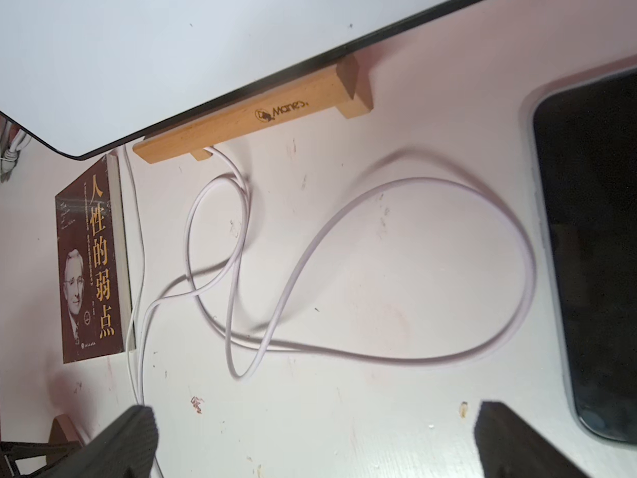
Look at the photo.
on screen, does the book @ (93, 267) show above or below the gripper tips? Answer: In the image, the book @ (93, 267) is above the gripper tips.
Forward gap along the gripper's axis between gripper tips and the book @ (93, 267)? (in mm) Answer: The book @ (93, 267) is 275 millimetres ahead.
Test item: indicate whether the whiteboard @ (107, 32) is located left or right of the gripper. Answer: Pretty sure it's left.
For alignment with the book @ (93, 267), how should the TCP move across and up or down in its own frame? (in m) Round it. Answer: Go 0.26 metres to the left and 0.13 metres down.
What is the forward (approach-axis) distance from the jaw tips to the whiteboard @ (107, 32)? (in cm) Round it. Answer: Looks like 17 centimetres.
